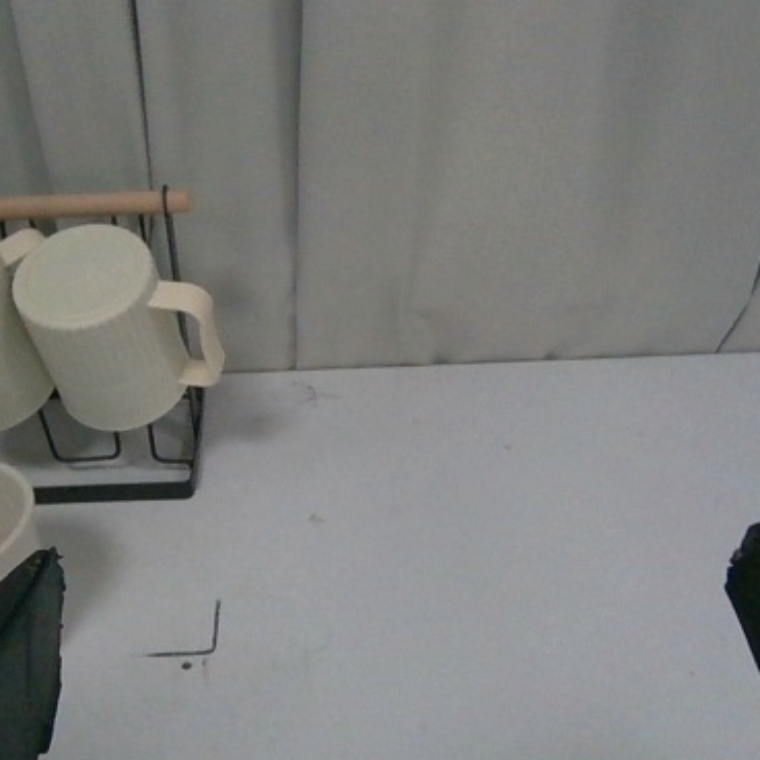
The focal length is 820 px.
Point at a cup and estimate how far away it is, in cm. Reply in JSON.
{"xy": [97, 307], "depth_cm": 41.8}
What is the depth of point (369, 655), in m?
0.413
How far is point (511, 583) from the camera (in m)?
0.455
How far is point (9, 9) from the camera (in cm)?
47.7
